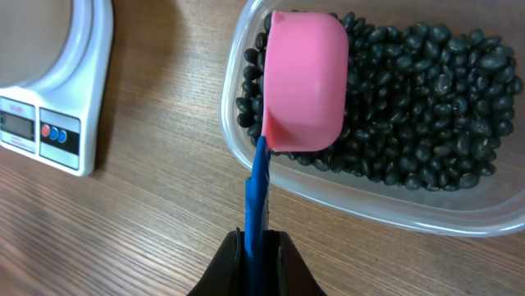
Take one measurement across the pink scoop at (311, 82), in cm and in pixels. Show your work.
True size ≈ 4.0 cm
Opposite edges: (264, 80), (345, 84)
Apparent size = √((345 - 264)² + (84 - 80)²) = 81 px
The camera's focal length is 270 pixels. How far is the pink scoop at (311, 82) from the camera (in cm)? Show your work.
Depth = focal length · true size / apparent size = 270 · 4.0 / 81 = 13.3 cm
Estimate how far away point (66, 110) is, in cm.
26.9
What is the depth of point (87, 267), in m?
0.294
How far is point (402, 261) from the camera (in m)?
0.185
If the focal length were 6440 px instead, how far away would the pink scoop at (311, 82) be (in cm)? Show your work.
Depth = focal length · true size / apparent size = 6440 · 4.0 / 81 = 318.0 cm
